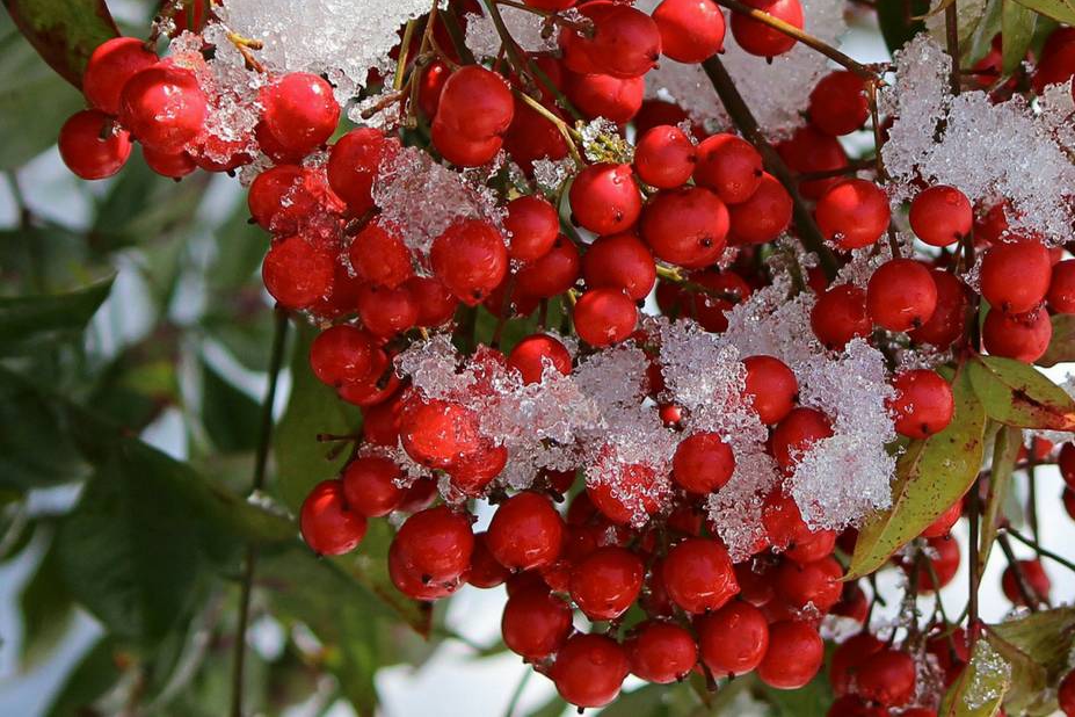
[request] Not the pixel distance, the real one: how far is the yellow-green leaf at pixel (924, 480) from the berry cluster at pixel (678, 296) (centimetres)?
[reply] 3.5
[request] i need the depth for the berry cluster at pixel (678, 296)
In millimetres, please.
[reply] 213
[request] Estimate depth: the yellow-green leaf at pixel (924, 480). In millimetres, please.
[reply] 192
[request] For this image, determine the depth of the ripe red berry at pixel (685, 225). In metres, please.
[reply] 0.190
